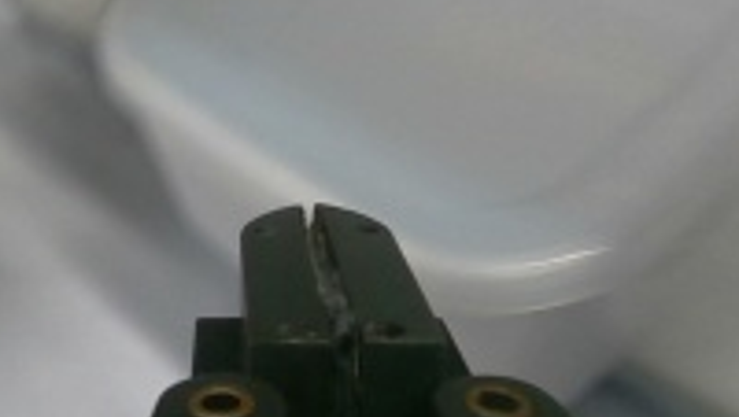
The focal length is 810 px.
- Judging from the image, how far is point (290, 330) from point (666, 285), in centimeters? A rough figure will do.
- Just about 13 cm.
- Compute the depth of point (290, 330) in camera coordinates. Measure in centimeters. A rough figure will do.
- 8 cm, roughly.
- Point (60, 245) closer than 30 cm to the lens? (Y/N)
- Y
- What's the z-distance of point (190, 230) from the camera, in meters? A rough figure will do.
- About 0.23 m.
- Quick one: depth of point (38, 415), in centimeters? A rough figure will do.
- I'd estimate 20 cm.
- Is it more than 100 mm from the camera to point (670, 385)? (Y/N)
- Y
